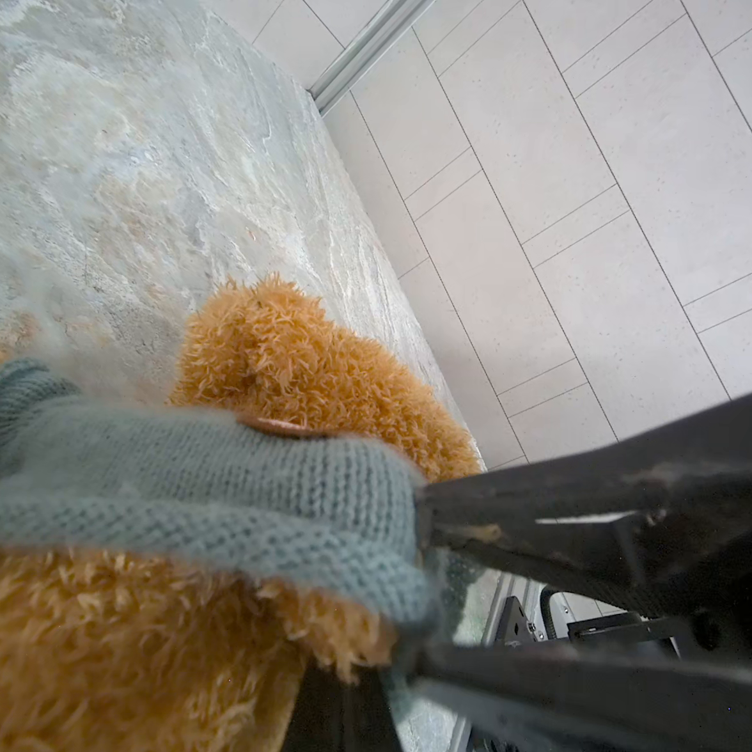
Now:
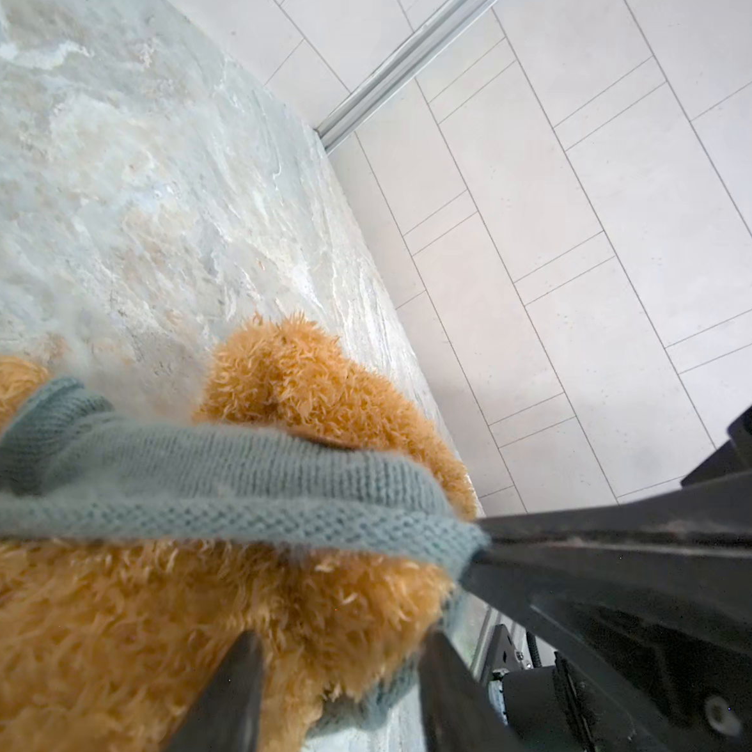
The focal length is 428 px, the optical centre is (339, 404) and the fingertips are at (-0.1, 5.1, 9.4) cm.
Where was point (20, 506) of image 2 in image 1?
out of view
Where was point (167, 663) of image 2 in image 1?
[114, 671]
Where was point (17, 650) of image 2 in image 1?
out of view
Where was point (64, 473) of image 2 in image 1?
[13, 464]
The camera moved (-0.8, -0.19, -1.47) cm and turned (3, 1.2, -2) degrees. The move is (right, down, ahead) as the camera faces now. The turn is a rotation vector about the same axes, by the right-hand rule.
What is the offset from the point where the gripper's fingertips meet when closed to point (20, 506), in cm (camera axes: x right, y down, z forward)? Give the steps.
In image 1: out of view, so can't triangulate
Depth ≈ 10.4 cm
Right of the camera ≈ -7.7 cm
Down from the camera ≈ 2.3 cm
From the fingertips = (right, down, depth) - fingertips = (-7.7, 2.3, 10.4) - (-0.1, 5.1, 9.4) = (-7.6, -2.8, 1.0) cm
Would closing now pinch that exact spot? no
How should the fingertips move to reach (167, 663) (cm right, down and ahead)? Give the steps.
In image 1: (114, 671)
Lens distortion: small
Without the rotation = (114, 671) rotated by (-3, -1.2, 2) degrees = (84, 698)
Parallax in x = 84 - 167 = -83 px
Pixels from centre = 84 - 339 = -255 px
Depth = (focal length * move right - pixels from centre * move ahead) / parallax = (428 * (-0.8) - (-255) * (-1.47)) / (-83) = (-342.4 - 374.85) / (-83) = -717.25 / (-83) = 8.6 cm
Right of the camera ≈ -3.4 cm
Down from the camera ≈ 4.9 cm
From the fingertips = (right, down, depth) - fingertips = (-3.4, 4.9, 8.6) - (-0.1, 5.1, 9.4) = (-3.3, -0.2, -0.8) cm
Would closing now pinch that exact spot? maybe
